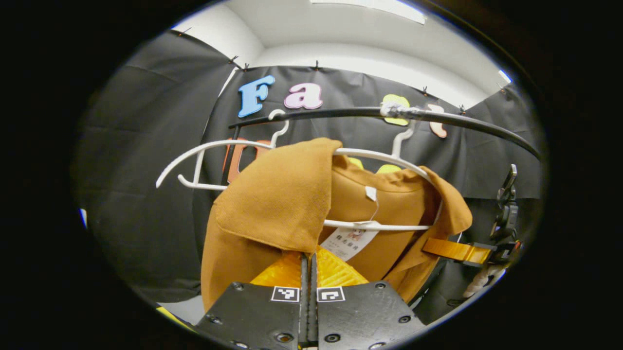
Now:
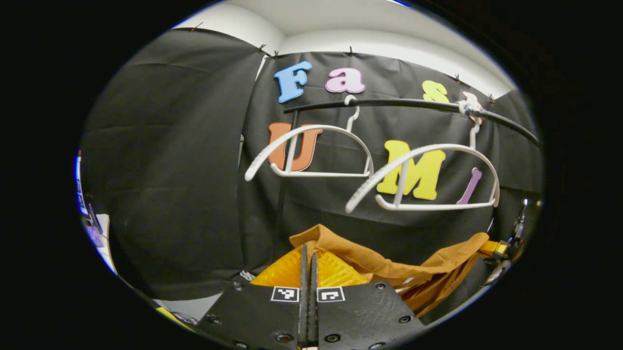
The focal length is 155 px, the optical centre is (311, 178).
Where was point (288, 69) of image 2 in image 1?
[253, 83]
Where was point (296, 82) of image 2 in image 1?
[257, 97]
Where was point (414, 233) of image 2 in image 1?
hidden
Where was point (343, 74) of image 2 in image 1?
[304, 89]
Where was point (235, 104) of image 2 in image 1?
[198, 115]
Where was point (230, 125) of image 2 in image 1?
[191, 136]
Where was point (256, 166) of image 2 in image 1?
[165, 175]
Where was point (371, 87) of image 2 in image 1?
[328, 102]
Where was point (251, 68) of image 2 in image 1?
[219, 80]
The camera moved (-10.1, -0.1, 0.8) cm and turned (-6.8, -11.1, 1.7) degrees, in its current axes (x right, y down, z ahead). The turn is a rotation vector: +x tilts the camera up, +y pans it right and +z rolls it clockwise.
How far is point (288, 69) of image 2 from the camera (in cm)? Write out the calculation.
In image 1: (253, 83)
Lens distortion: too large to triangulate
Depth by eye ≈ 71.6 cm
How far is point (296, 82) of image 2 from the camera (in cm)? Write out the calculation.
In image 1: (257, 97)
Lens distortion: too large to triangulate
Depth by eye ≈ 72.8 cm
